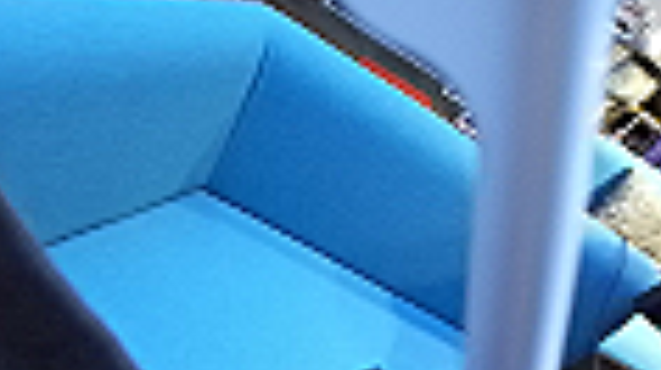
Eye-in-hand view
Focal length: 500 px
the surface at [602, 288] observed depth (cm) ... 103
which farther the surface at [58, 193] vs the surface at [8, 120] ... surface at [58, 193]
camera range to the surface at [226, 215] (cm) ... 93
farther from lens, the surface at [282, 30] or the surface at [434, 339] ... surface at [434, 339]
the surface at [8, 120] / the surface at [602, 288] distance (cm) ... 105
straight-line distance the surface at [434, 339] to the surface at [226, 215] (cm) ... 47
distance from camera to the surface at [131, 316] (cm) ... 68
